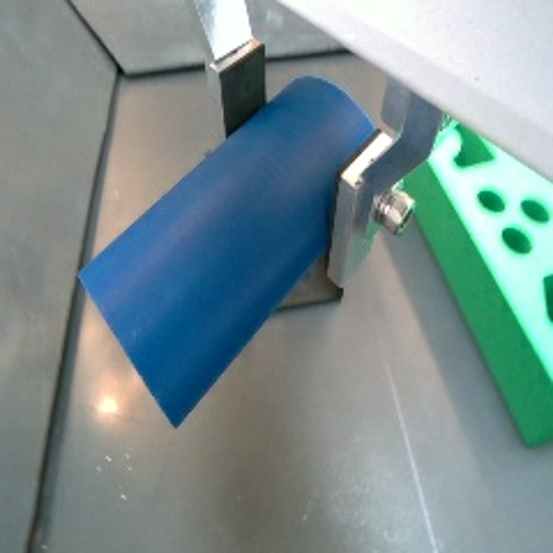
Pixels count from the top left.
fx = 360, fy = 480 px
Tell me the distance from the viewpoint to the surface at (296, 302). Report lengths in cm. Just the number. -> 29.5
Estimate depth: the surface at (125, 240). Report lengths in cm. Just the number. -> 10.6
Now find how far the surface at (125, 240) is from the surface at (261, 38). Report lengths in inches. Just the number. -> 16.4
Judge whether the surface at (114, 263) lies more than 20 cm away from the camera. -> No.
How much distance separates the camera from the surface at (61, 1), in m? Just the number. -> 0.438
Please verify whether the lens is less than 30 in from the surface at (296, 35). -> Yes.
